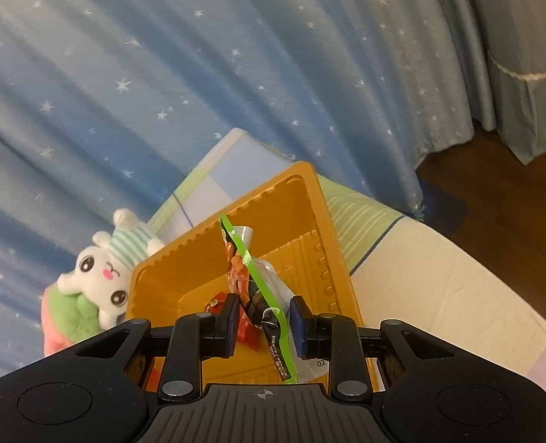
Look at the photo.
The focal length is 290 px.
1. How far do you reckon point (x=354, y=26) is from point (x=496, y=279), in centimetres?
About 77.5 centimetres
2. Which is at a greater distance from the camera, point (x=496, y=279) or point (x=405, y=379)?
Point (x=496, y=279)
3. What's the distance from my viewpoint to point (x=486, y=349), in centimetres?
About 15.9 centimetres
